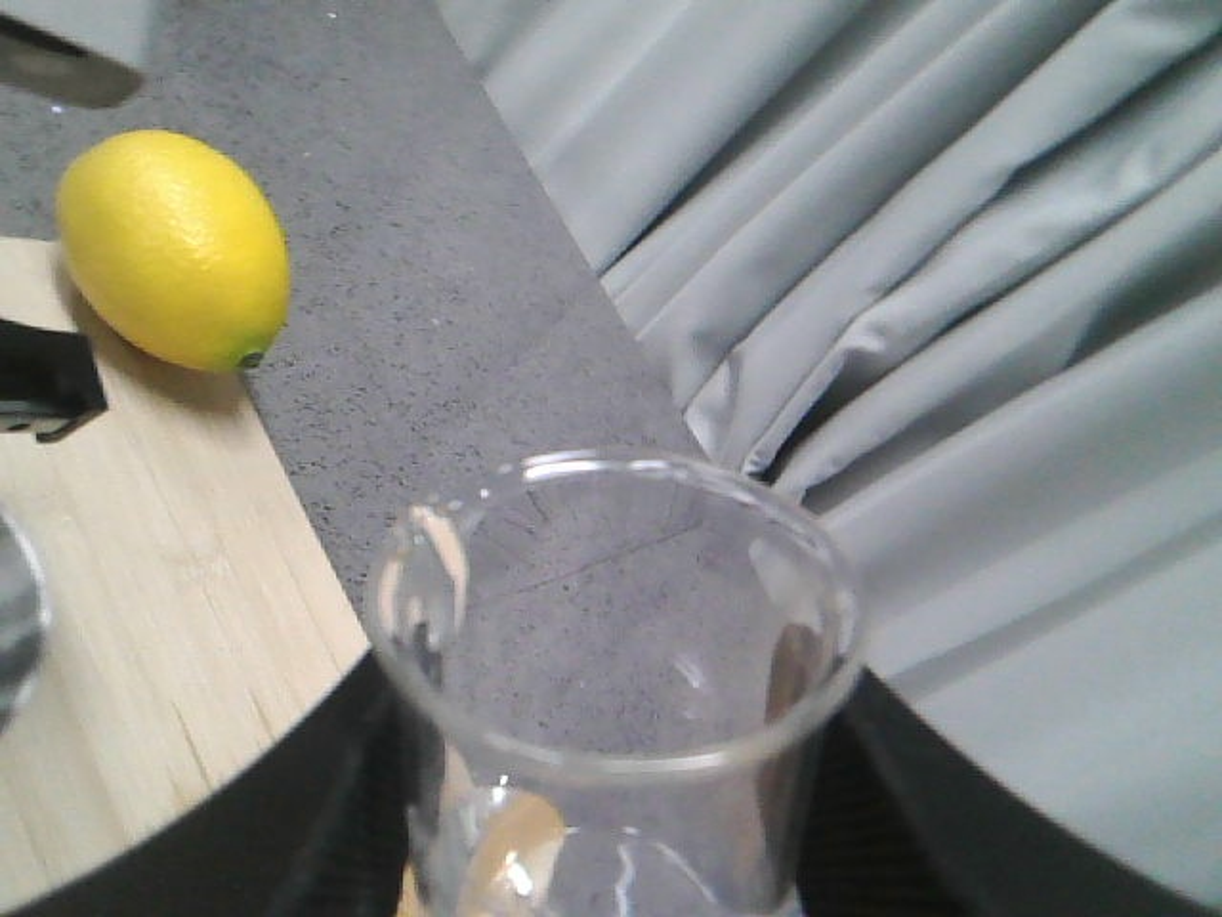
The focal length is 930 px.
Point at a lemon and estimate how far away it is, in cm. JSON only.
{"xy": [172, 239], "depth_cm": 28.8}
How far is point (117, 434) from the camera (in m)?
0.299
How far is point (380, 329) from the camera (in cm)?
45.8
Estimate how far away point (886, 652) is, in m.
0.592
